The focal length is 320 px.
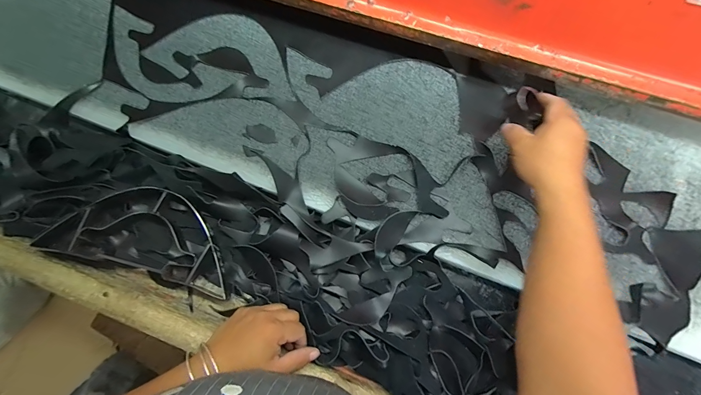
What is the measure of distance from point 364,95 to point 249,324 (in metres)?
0.357

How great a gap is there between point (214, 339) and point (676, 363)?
0.597 metres

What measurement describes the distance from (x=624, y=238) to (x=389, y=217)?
1.022ft

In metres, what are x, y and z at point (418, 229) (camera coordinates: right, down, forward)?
(0.092, 0.044, 0.434)

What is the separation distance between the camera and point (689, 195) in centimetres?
43.5

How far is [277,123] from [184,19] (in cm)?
24.6

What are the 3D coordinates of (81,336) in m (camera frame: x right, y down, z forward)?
(-1.038, 0.535, 1.228)

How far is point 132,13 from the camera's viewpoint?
0.531 m

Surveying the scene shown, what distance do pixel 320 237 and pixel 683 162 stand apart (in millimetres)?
521

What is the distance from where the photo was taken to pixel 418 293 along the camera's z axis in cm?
43.5

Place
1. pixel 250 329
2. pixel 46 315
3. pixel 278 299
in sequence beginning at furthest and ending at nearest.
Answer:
pixel 46 315
pixel 278 299
pixel 250 329

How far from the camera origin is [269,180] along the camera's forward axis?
1.527ft

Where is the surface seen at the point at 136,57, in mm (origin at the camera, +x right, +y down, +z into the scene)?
(-351, -230, 521)

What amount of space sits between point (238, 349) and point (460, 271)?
0.309m

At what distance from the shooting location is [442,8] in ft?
1.364

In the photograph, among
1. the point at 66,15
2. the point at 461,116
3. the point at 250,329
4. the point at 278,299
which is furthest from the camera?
the point at 66,15

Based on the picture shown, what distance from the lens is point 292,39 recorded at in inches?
20.04

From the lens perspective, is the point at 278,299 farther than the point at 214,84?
No

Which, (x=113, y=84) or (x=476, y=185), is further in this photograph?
(x=113, y=84)

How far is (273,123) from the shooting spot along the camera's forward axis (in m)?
0.485

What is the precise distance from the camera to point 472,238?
43.6cm

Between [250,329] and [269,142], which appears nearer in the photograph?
[250,329]

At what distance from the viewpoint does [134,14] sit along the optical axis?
531 millimetres
